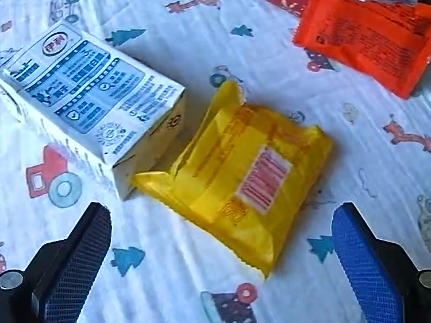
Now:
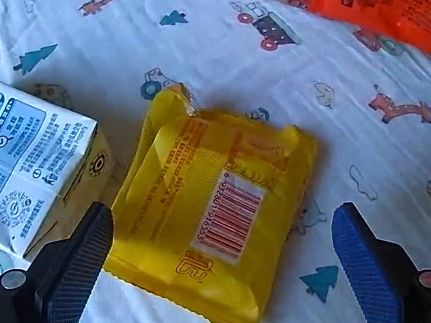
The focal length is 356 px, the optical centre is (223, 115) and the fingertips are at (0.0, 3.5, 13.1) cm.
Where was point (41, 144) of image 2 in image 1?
[138, 94]
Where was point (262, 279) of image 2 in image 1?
[280, 232]
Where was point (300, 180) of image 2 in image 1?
[316, 166]
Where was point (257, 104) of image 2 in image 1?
[296, 108]
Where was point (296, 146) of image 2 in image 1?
[315, 139]
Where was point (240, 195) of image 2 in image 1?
[273, 164]
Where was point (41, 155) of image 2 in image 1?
[138, 101]
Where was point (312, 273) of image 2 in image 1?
[317, 238]
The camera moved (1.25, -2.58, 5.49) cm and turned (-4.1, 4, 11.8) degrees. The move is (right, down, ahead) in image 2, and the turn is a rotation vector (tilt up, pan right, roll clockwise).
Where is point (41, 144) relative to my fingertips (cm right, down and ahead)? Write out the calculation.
Same point in image 1: (138, 94)
Lens distortion: too large to triangulate
Estimated depth ≈ 13.4 cm
Right of the camera ≈ -7.6 cm
Down from the camera ≈ 1.2 cm
Offset = (right, down, depth) − fingertips = (-7.6, 1.2, 13.4) − (0.0, 3.5, 13.1) = (-7.6, -2.3, 0.3) cm
Between the fingers? no
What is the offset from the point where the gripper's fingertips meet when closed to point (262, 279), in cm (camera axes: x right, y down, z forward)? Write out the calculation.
Same point in image 1: (280, 232)
Lens distortion: too large to triangulate
Estimated depth ≈ 13.0 cm
Right of the camera ≈ 1.6 cm
Down from the camera ≈ 6.5 cm
Offset = (right, down, depth) − fingertips = (1.6, 6.5, 13.0) − (0.0, 3.5, 13.1) = (1.6, 3.0, -0.1) cm
Between the fingers? no
